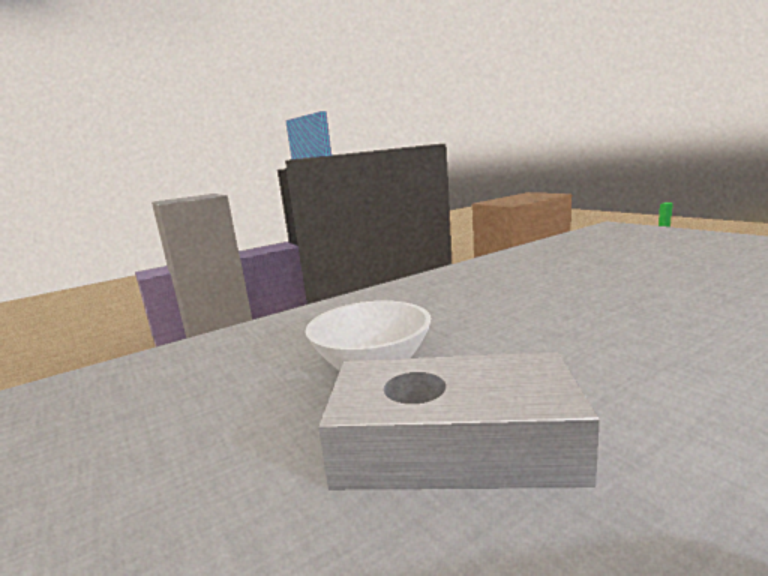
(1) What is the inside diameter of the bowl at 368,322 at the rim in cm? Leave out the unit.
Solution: 8.1
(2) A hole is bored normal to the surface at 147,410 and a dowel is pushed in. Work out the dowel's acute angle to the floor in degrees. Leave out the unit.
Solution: 90
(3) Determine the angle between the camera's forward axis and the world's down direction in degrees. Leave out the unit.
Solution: 72
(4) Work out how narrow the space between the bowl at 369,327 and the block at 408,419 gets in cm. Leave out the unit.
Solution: 2.0
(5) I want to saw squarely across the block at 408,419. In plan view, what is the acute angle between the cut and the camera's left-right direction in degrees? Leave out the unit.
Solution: 83
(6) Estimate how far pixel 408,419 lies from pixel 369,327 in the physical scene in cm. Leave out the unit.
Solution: 16.1
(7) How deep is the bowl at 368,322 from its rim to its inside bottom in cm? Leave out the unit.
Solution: 2.6
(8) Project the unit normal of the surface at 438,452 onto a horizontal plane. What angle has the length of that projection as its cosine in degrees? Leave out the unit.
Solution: 0
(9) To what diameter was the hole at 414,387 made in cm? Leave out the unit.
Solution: 3.1
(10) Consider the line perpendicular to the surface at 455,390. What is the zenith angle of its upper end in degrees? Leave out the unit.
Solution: 1
